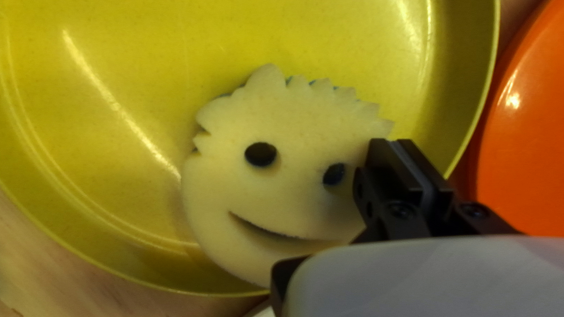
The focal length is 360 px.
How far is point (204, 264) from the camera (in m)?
0.207
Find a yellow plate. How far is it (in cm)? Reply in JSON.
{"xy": [122, 38], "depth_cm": 18.2}
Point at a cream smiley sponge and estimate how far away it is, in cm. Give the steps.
Location: (285, 127)
Edges: (249, 281), (306, 79)
Size in pixels = √((306 - 249)² + (281 - 79)²) = 210 px
True size ≈ 9.8 cm
Depth = focal length × true size / size in pixels = 360 × 9.8 / 210 = 16.8 cm
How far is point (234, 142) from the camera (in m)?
0.163
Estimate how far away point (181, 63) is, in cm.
18.6
